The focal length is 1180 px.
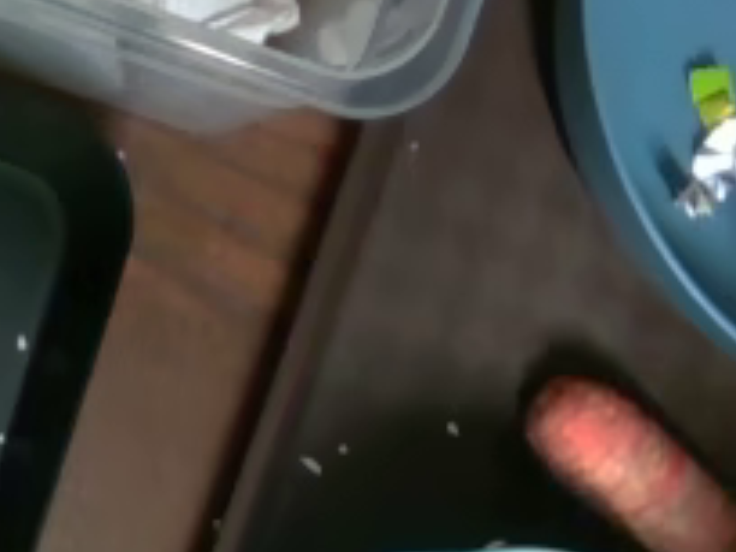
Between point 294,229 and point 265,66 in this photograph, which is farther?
point 294,229

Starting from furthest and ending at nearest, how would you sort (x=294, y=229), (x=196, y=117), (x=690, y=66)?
(x=690, y=66) > (x=294, y=229) > (x=196, y=117)

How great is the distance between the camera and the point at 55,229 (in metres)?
0.28

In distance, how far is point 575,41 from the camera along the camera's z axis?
29.6cm

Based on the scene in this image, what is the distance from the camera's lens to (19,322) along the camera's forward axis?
0.923ft

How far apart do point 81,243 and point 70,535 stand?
74 millimetres

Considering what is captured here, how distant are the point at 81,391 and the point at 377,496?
0.277 ft

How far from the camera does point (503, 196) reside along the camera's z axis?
1.079 feet

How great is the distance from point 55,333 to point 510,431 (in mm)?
124

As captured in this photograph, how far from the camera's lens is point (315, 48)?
0.26 m

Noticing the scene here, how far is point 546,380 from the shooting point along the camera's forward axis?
0.33 meters

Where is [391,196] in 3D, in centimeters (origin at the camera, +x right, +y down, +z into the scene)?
(0.4, -2.1, 31.8)

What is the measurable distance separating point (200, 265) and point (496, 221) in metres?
0.08

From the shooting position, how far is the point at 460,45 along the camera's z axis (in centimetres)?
22.1

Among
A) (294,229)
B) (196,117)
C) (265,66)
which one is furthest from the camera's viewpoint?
(294,229)

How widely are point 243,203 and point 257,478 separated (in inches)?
2.79

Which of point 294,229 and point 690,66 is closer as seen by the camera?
point 294,229

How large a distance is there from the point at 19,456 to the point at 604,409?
0.479 ft

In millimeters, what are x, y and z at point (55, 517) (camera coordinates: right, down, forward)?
(-78, 61, 285)

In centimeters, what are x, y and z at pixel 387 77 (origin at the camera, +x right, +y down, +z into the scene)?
(0.2, -3.5, 21.6)

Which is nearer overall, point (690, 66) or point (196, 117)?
point (196, 117)

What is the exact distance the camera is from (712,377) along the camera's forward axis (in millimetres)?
348

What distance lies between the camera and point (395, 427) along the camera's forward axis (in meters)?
0.32
